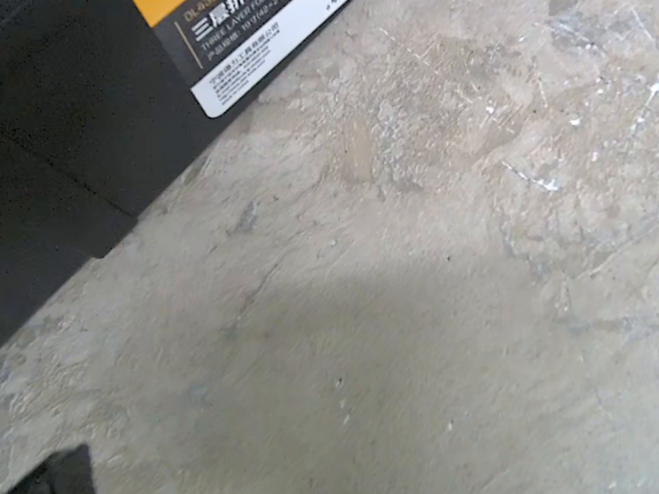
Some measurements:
distance from camera to point x=253, y=151? (Unit: cm)
about 21.5 centimetres
Estimate the camera's range to point x=63, y=105. (Unit: cm)
about 15.4 centimetres
how far away is point x=549, y=275 from the camera in this shot
(Unit: cm)
about 17.9 centimetres
distance camera point x=474, y=147
(Unit: cm)
about 19.5 centimetres
Where along the depth axis is point x=564, y=152, counting from the camera? (Unit: cm)
about 18.7 centimetres
distance camera point x=524, y=125
(Unit: cm)
about 19.3 centimetres
